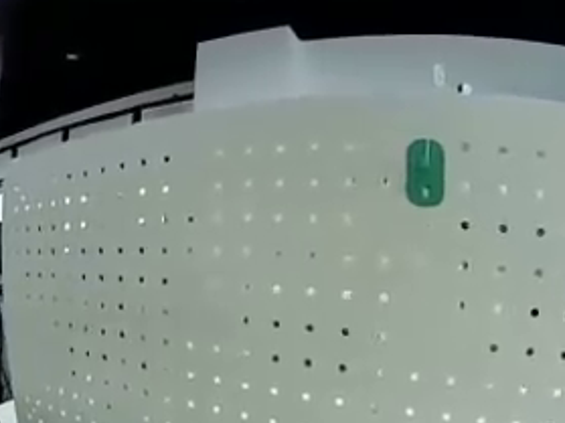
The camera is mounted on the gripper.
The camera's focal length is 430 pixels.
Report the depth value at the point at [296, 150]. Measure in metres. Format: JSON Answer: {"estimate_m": 0.308}
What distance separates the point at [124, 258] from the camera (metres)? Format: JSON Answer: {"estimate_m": 0.362}
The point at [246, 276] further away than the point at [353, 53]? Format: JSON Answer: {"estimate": false}
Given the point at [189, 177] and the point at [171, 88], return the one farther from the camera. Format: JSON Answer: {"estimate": "point at [171, 88]"}
